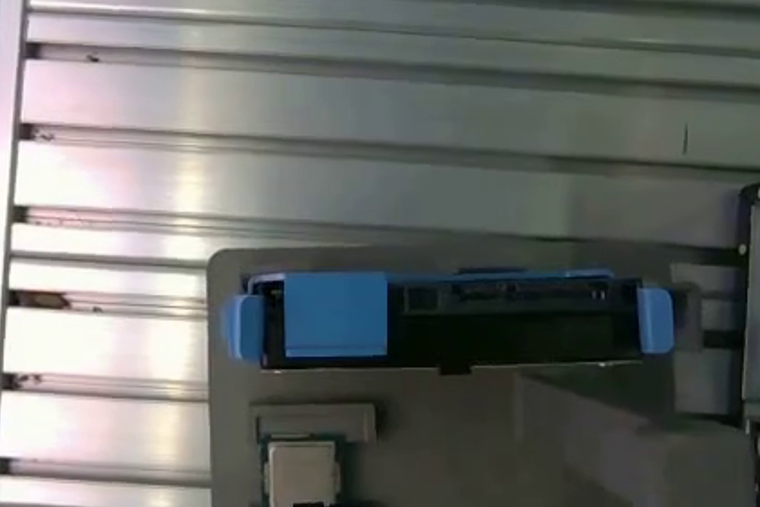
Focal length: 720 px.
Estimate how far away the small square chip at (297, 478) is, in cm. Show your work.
Physical size ≈ 3.3 cm
Edges: (265, 478), (339, 478)
Size in pixels = 339 - 265 = 74 px
Depth = focal length × physical size / size in pixels = 720 × 3.3 / 74 = 32.1 cm
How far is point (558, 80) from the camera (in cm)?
34.8
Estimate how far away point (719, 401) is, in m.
0.341
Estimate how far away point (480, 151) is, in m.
0.346
